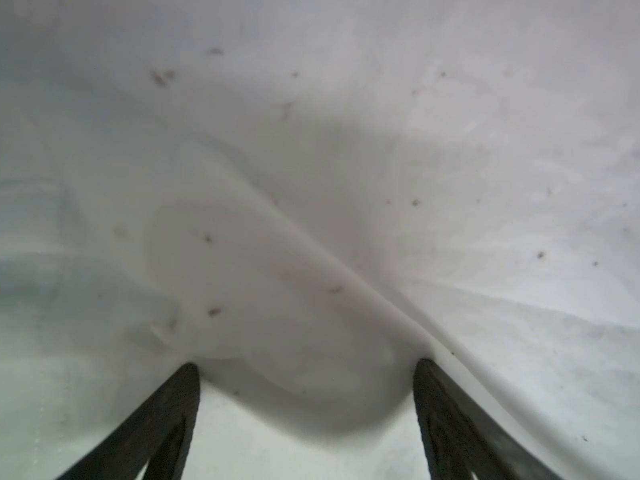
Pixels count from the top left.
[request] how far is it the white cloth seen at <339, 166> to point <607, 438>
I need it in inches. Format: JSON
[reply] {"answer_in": 5.8}
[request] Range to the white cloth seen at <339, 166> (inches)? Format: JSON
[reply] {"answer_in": 3.5}
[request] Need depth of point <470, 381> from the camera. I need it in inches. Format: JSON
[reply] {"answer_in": 4.3}
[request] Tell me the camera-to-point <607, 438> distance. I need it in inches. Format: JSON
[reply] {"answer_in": 4.6}
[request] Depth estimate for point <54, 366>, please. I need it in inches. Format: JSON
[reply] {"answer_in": 3.5}
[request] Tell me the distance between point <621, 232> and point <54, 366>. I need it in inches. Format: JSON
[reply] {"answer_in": 8.0}
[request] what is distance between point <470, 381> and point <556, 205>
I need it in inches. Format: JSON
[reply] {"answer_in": 2.7}
